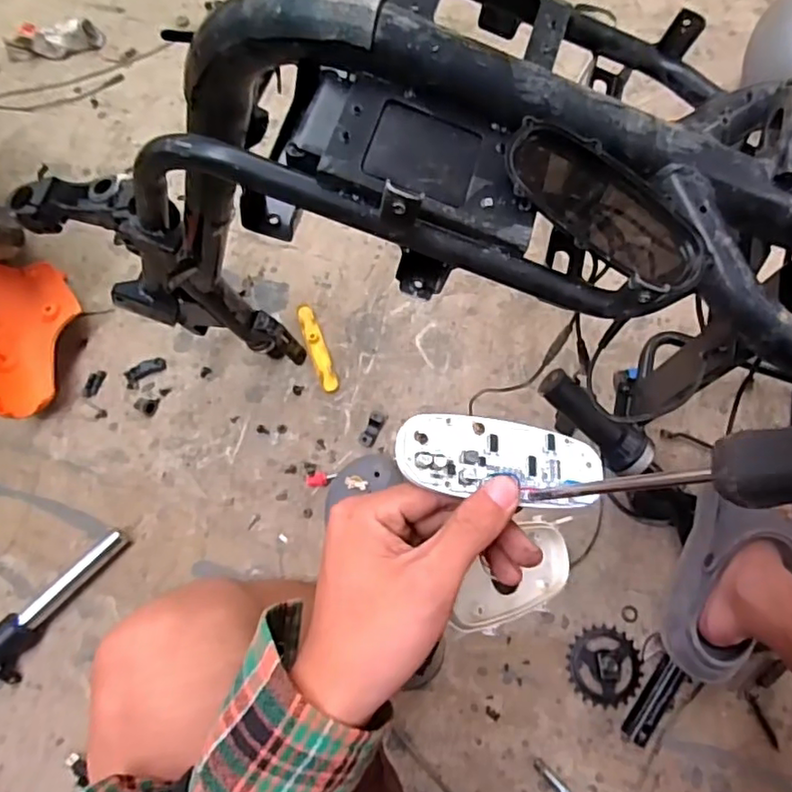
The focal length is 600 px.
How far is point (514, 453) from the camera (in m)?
0.293
